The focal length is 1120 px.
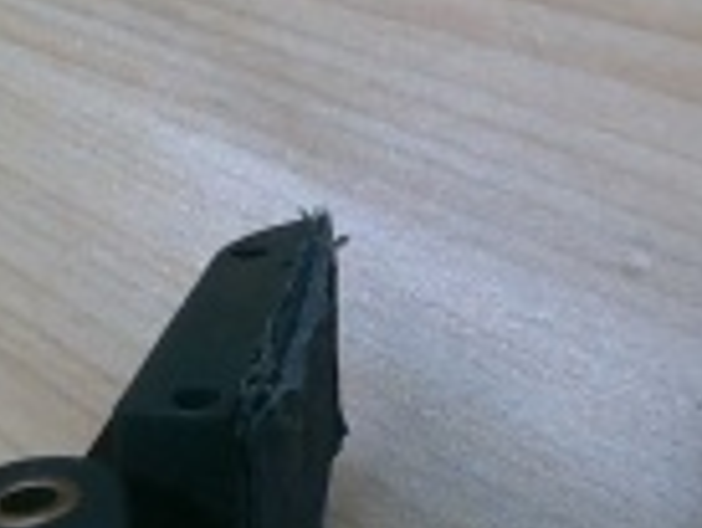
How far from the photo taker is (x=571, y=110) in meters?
0.134

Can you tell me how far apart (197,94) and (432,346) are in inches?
1.78

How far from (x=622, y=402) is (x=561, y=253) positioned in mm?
19

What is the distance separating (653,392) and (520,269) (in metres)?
0.020

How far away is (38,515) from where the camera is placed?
0.068m

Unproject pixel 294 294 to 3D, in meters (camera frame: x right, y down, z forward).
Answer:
(-0.004, 0.002, 0.087)

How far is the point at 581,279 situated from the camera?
12.2 centimetres

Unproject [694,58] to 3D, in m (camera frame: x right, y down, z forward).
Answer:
(0.043, -0.026, 0.136)

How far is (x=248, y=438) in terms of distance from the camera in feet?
0.230

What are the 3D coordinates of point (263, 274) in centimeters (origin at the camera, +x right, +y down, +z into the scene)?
(-0.6, 0.1, 8.9)

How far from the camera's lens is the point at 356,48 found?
0.142 metres

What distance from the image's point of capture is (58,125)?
14.0cm

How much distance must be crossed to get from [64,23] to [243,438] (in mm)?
94

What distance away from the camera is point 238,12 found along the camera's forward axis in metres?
0.147

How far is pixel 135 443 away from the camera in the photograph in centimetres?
7.0

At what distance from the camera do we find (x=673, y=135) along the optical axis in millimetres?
131

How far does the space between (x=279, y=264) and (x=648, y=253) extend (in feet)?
0.168
